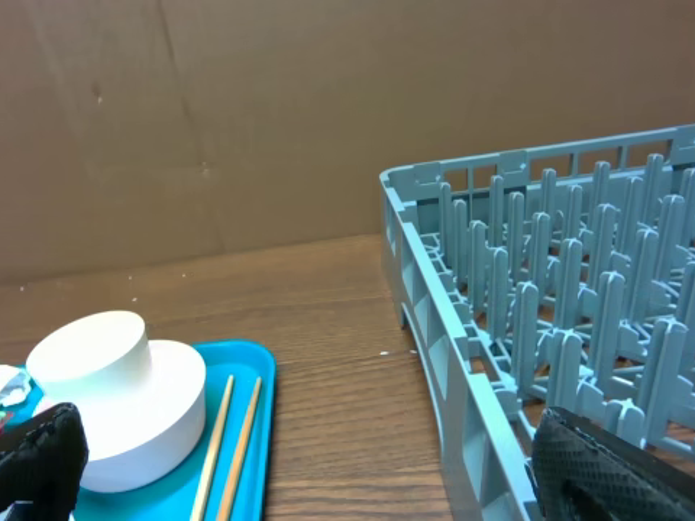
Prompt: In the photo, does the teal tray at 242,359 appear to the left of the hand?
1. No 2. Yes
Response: 2.

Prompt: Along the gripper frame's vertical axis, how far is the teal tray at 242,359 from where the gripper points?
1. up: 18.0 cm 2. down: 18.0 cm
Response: 2.

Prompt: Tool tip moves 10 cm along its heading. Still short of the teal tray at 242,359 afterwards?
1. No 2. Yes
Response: 2.

